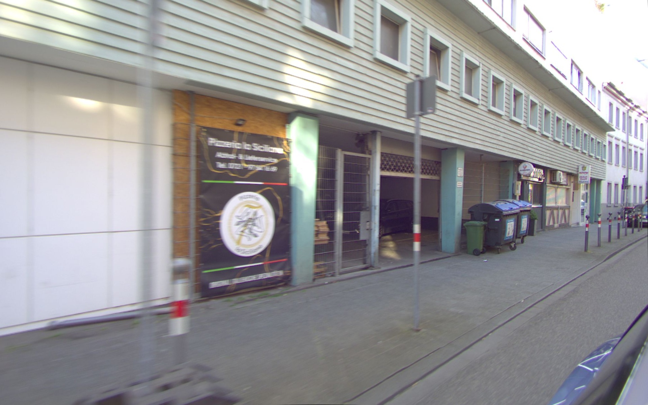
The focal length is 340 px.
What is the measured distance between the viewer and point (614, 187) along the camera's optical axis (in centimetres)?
2614

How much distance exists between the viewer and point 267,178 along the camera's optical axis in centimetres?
557

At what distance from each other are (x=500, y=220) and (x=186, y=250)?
337 inches

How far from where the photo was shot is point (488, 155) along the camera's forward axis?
12.0 meters

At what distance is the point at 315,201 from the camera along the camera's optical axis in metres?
6.63

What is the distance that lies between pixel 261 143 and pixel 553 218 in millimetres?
16834

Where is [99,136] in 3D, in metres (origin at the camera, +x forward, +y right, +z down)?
(4.28, -2.82, -0.76)

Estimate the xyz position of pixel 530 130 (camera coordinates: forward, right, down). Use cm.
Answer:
(1315, 826, -259)

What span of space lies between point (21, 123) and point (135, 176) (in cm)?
127

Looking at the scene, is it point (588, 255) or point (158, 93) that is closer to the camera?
point (158, 93)

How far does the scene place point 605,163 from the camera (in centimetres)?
2325

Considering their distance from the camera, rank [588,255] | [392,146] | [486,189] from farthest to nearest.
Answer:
[486,189], [588,255], [392,146]

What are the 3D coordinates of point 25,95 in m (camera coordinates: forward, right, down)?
(3.79, -3.33, -1.13)

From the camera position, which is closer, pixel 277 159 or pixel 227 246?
pixel 227 246

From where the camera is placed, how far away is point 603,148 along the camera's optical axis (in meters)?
22.4

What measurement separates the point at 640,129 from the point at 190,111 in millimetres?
41638

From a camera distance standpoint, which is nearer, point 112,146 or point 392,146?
point 112,146

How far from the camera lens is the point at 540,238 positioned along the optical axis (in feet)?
40.4

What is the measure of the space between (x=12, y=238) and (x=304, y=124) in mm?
4198

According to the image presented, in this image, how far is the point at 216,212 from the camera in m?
4.98

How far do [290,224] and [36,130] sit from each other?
3.70 meters

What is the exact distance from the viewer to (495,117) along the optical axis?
35.9 ft

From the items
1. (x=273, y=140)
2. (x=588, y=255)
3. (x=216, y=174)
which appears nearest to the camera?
(x=216, y=174)
